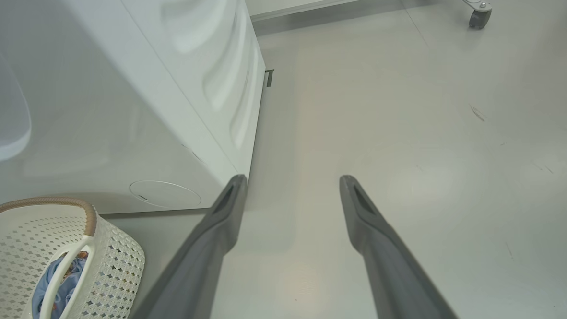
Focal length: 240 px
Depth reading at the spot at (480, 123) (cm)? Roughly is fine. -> 46 centimeters
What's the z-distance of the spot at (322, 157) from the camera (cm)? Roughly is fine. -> 49 centimeters
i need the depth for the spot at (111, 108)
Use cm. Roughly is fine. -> 24 centimeters
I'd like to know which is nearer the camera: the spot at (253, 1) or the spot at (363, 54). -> The spot at (363, 54)
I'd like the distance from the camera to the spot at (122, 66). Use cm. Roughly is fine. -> 21 centimeters
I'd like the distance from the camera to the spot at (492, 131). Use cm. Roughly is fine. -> 44 centimeters
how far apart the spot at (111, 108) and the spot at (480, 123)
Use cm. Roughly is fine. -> 60 centimeters
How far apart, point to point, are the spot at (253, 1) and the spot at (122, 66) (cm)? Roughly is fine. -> 76 centimeters
